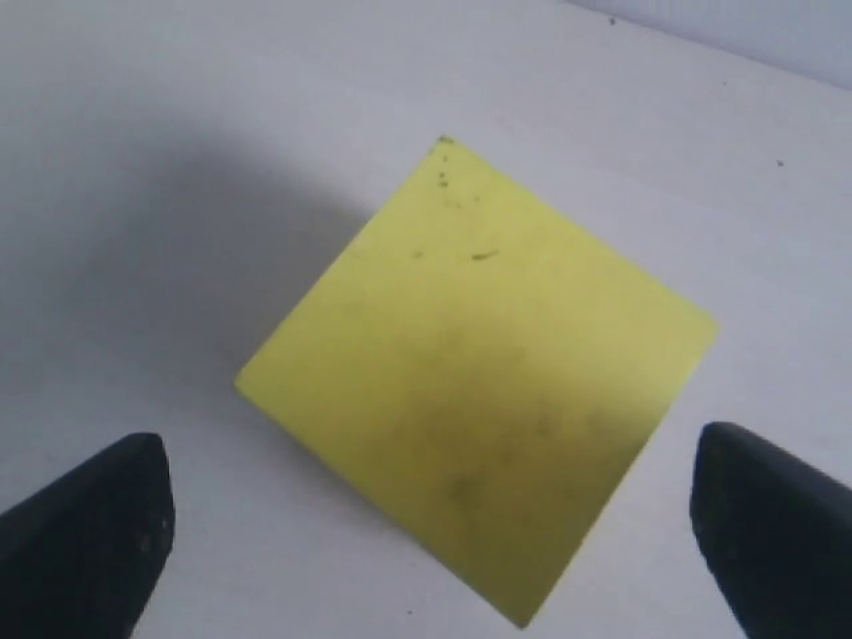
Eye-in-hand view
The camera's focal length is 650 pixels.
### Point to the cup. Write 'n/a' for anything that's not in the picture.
n/a

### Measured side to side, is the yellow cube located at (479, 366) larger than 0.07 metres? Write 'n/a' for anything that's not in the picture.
No

